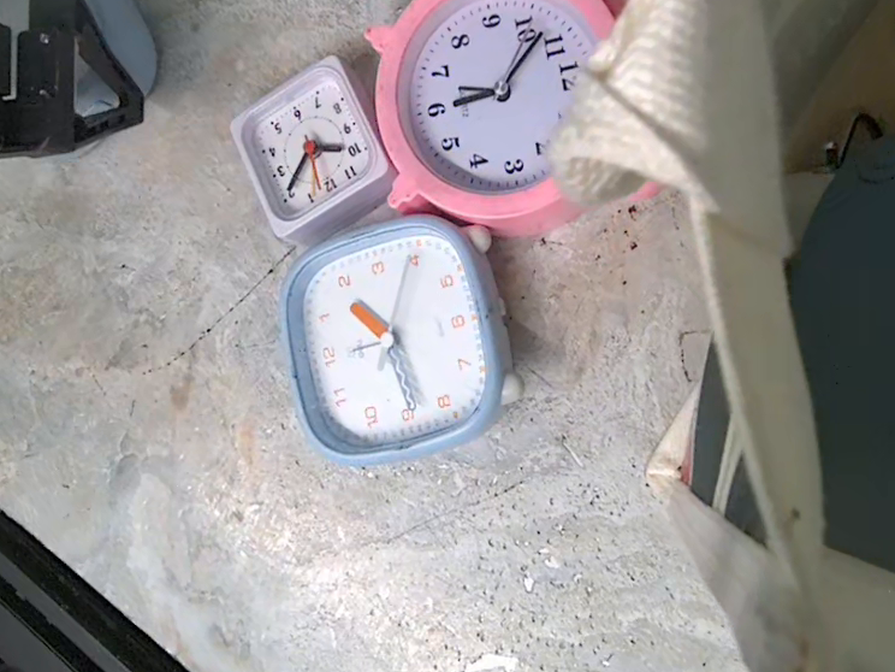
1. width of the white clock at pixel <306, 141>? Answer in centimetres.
6.4 cm
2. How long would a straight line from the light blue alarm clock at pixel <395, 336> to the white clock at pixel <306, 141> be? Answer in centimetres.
9.3 cm
